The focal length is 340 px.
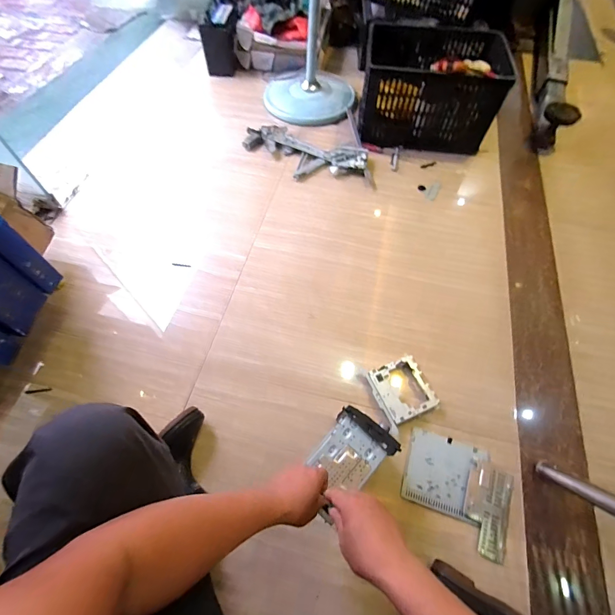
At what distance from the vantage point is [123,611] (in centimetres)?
28.6

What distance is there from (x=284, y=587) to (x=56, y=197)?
137.7cm

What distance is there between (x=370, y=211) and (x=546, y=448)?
0.86 m

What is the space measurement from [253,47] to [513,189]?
4.409 feet

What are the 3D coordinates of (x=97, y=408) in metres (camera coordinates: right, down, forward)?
(-0.244, 0.118, 0.390)

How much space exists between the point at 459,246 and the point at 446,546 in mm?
834

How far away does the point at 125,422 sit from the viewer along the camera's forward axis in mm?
383

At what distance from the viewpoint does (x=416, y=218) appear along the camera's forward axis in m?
1.18

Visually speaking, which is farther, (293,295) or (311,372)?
(293,295)

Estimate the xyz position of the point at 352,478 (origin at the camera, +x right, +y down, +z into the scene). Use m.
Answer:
(0.079, 0.304, 0.596)

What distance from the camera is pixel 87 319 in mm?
956

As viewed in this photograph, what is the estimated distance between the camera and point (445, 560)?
0.70 metres

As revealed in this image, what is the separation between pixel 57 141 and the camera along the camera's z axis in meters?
1.33

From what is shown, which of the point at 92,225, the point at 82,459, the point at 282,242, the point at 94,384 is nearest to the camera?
the point at 82,459

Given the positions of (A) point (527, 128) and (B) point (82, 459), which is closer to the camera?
(B) point (82, 459)

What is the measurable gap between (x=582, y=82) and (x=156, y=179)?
217.1 cm

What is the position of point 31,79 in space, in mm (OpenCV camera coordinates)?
(-1665, -1377, 2021)

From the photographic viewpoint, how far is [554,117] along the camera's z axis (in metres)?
1.23

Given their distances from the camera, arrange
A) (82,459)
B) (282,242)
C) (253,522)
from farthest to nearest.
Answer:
1. (282,242)
2. (253,522)
3. (82,459)

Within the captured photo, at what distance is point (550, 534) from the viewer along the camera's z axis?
2.400 ft

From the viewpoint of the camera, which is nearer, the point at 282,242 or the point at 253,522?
the point at 253,522

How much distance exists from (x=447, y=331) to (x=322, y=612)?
69.7cm

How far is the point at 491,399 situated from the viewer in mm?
849
